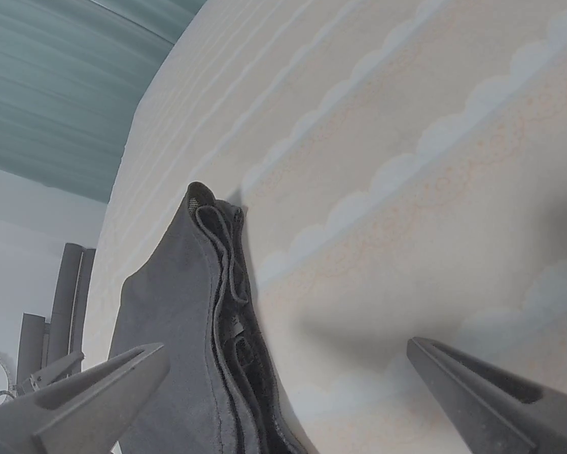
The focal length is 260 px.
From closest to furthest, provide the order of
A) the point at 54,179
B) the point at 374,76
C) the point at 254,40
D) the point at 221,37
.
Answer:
the point at 374,76
the point at 254,40
the point at 221,37
the point at 54,179

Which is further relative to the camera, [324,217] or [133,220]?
[133,220]

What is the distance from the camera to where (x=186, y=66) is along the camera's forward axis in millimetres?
547

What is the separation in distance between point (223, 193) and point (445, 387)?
0.661 ft

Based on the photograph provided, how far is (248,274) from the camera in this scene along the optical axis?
0.17m

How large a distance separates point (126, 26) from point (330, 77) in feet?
5.30

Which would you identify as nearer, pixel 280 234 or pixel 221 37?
pixel 280 234

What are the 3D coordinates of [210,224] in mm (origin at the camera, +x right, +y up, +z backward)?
(-52, 2, -185)

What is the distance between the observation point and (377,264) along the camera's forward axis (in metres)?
0.11

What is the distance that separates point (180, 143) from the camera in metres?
0.36

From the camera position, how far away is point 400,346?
0.10 meters

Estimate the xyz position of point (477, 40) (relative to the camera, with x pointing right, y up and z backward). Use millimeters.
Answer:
(96, 90, -92)

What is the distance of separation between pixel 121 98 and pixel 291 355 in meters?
1.90

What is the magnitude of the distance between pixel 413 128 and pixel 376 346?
100 millimetres

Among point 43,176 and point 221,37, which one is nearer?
point 221,37

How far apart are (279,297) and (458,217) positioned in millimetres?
100

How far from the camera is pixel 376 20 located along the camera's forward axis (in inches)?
5.63

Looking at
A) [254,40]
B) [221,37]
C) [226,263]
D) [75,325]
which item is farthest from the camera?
[75,325]

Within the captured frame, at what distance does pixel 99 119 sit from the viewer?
4.920 ft

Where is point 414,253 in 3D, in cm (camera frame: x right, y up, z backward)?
(5.3, -1.1, -10.1)

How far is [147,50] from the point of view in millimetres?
1224

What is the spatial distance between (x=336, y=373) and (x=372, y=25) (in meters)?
0.21

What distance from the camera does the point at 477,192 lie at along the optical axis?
87 mm
